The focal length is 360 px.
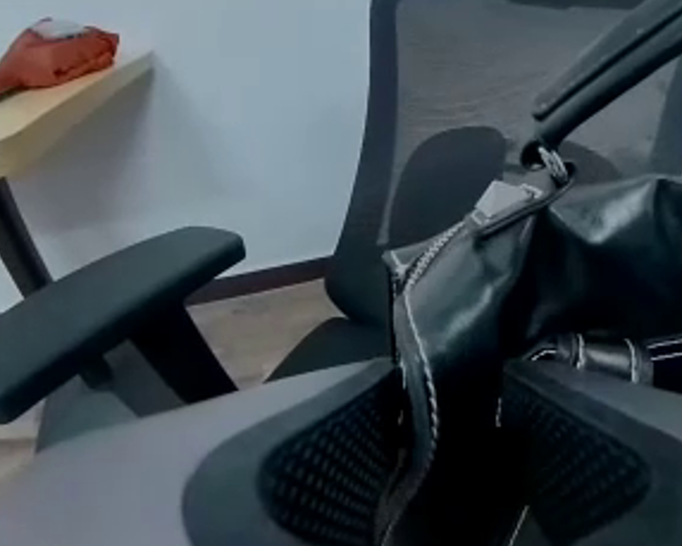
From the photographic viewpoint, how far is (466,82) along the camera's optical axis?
0.423m

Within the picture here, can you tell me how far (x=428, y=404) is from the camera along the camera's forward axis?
0.087 meters

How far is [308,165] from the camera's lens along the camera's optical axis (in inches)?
36.91

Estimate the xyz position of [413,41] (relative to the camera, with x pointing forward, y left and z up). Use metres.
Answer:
(0.456, -0.093, 0.341)

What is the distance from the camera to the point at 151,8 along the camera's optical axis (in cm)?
63.6

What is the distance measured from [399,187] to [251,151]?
0.559 metres

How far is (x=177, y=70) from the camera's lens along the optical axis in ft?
2.394

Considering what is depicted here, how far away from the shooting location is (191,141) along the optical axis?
83.8 centimetres

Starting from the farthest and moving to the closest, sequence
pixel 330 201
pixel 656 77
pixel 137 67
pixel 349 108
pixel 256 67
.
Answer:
pixel 330 201
pixel 349 108
pixel 256 67
pixel 137 67
pixel 656 77

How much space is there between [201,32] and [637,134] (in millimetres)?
859

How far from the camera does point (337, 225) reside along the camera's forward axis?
1.073m

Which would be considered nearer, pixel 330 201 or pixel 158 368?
pixel 158 368

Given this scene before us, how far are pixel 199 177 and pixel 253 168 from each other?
0.139 metres

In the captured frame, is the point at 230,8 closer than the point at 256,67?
Yes

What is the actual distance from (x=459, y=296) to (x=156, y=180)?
0.954 metres

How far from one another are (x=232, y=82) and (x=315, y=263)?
1.879 ft

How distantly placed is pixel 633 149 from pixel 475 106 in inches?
8.68

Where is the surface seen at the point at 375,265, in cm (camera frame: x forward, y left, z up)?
(47.9, -4.5, 0.9)

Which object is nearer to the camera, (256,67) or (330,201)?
(256,67)

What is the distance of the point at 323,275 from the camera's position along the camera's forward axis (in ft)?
3.864

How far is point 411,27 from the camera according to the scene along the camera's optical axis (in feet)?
1.495

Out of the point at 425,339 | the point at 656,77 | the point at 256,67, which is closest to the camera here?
the point at 425,339

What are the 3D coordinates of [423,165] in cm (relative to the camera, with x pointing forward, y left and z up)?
(44.2, -10.3, 13.8)
